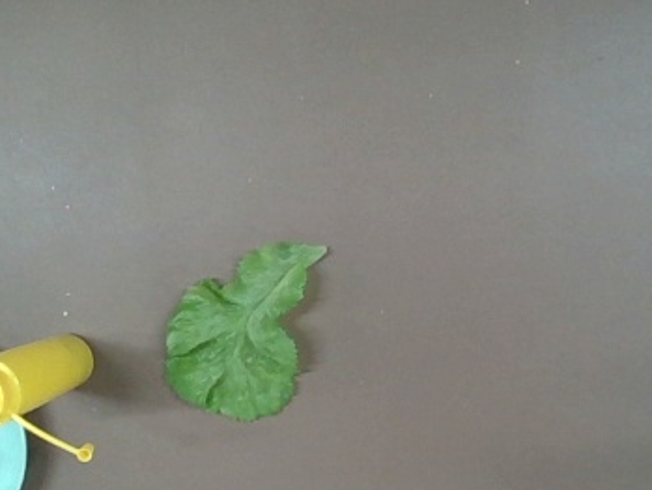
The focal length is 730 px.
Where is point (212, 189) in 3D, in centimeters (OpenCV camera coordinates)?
(-9.4, -4.4, 60.6)

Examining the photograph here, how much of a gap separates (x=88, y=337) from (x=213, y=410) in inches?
4.91

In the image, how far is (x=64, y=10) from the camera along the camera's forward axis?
24.02 inches

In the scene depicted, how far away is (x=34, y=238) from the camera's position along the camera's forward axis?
615 millimetres

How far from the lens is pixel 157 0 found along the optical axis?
606mm

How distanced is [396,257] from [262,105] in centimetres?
16.4

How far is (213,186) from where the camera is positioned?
23.83 inches

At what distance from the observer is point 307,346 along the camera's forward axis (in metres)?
0.60

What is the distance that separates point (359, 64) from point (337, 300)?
19.0 centimetres

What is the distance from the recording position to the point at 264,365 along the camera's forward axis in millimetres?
592

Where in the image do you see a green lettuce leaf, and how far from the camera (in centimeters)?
[240,335], 59.1 centimeters

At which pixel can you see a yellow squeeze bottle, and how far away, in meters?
(25,378), 0.490 meters

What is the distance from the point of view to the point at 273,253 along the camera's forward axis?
0.60 metres

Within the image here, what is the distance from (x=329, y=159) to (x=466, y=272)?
144 mm

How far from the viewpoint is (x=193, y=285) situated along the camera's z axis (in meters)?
0.60

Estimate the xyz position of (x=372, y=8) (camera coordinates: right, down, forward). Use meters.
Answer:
(0.037, -0.185, 0.596)
